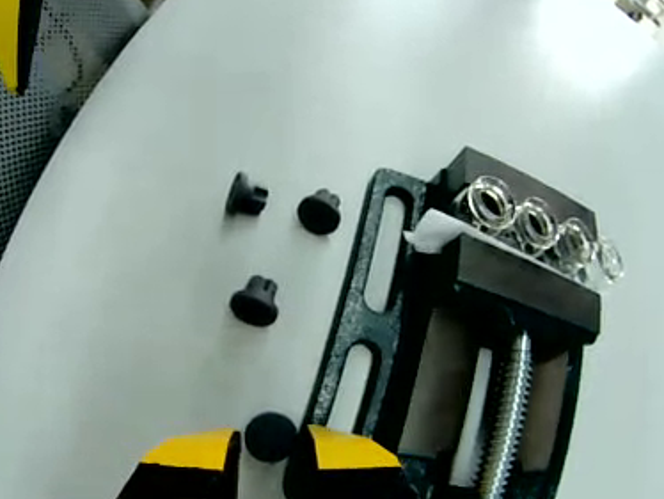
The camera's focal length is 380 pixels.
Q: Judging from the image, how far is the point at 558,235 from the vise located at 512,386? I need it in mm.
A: Around 60 mm, point to point.
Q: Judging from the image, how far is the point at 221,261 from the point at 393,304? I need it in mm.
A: Around 74 mm, point to point.
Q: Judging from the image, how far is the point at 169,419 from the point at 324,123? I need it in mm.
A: Around 158 mm, point to point.
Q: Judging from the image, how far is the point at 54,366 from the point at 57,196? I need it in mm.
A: Around 83 mm, point to point.
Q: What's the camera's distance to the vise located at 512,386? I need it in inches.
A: Maybe 4.7 in.
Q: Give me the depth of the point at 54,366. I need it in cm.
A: Estimated at 12.0 cm.
